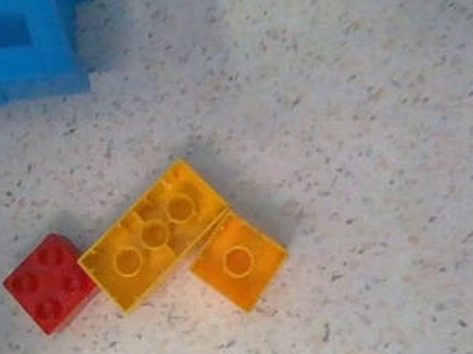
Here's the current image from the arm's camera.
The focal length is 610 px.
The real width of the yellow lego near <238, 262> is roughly 3.1 cm.
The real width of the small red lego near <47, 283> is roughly 3.3 cm.
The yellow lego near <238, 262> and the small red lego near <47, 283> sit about 8.4 cm from each other.
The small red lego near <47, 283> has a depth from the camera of 26.9 cm.
